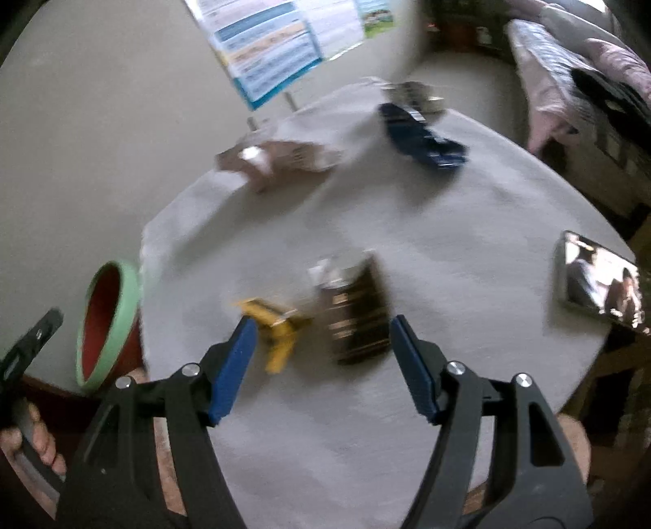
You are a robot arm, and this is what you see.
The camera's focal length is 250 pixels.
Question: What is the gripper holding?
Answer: nothing

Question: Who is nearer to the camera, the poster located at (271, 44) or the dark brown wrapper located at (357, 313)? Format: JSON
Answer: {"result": "dark brown wrapper"}

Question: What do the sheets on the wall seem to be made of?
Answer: They seem to be made of printed paper.

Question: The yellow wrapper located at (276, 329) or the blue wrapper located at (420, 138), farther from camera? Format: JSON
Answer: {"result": "blue wrapper"}

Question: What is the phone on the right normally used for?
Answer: It is normally used for calls, messages and watching videos.

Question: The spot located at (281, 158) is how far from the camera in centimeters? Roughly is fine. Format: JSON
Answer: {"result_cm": 27}

